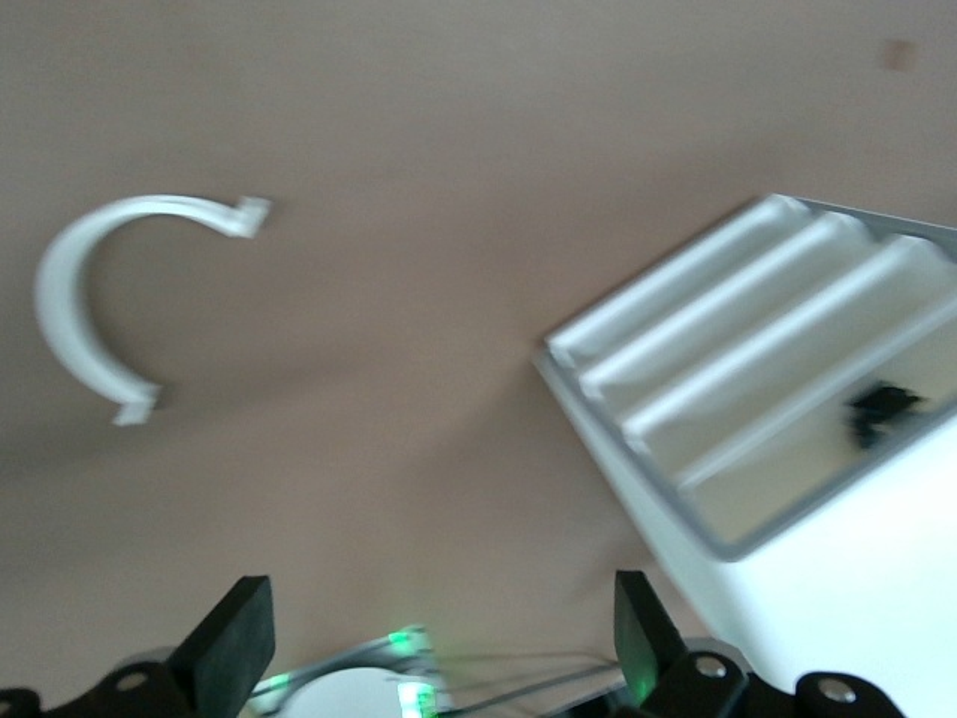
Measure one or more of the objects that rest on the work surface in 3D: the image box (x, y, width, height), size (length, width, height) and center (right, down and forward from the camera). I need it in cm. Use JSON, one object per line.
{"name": "white C-shaped plastic part", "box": [34, 194, 237, 232], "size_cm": [20.3, 10.6, 2.2], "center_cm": [-24.9, -5.2, 41.3]}

